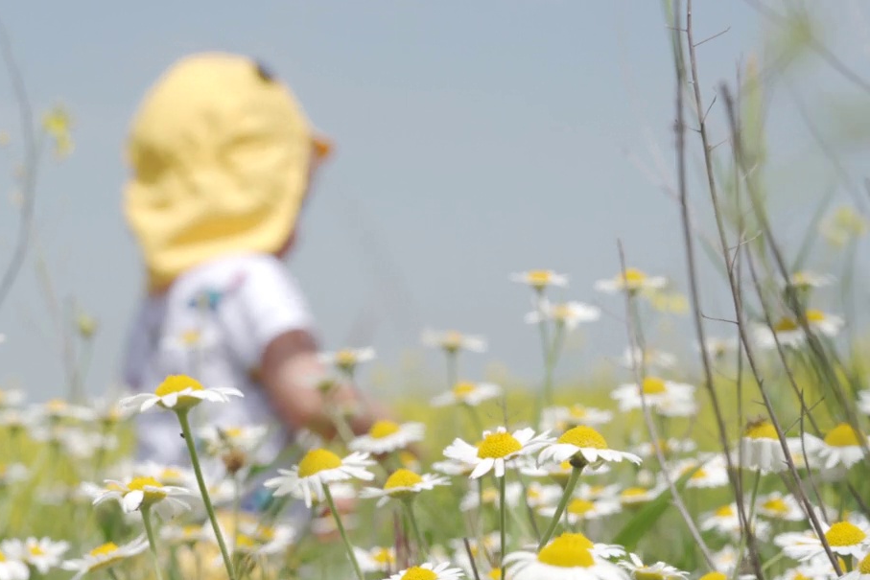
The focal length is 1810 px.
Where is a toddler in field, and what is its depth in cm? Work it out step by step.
Pixel: (223, 257)
Edges: (212, 55), (246, 507)
Apparent size = √((246 - 212)² + (507 - 55)²) = 453 px
Physical size ≈ 46.6 cm
Distance = focal length · physical size / apparent size = 1810 · 46.6 / 453 = 186.2 cm
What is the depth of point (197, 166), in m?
1.87
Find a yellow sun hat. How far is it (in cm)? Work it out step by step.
Pixel: (215, 164)
Edges: (160, 289), (256, 62)
Apparent size = √((256 - 160)² + (289 - 62)²) = 246 px
Physical size ≈ 25.4 cm
Distance = focal length · physical size / apparent size = 1810 · 25.4 / 246 = 186.9 cm
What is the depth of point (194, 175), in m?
1.87
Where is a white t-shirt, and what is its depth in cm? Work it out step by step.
Pixel: (213, 348)
Edges: (152, 461), (265, 254)
Apparent size = √((265 - 152)² + (461 - 254)²) = 236 px
Physical size ≈ 23.3 cm
Distance = focal length · physical size / apparent size = 1810 · 23.3 / 236 = 178.7 cm
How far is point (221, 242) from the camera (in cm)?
185.6
